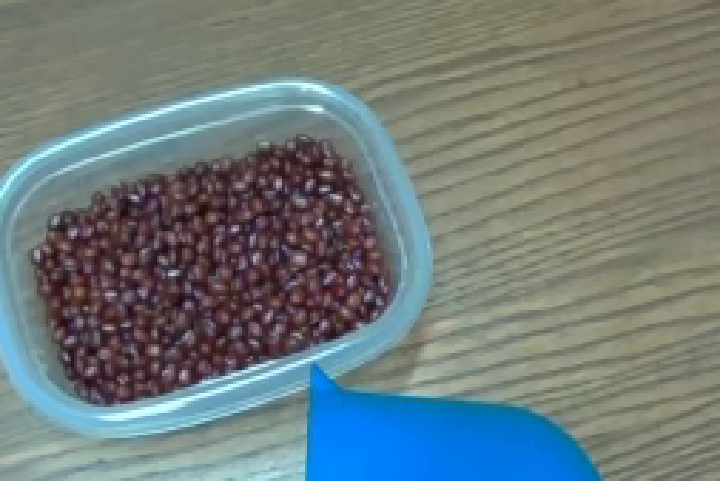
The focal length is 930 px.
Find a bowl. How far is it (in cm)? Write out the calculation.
Pixel: (212, 126)
Endpoints: (152, 109), (251, 406)
Apparent size = √((251 - 152)² + (406 - 109)²) = 313 px
Actual size ≈ 12.0 cm
Depth = focal length × actual size / apparent size = 930 × 12.0 / 313 = 35.7 cm
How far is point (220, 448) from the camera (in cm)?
39.2
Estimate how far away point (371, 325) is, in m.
0.34
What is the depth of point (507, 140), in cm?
43.5
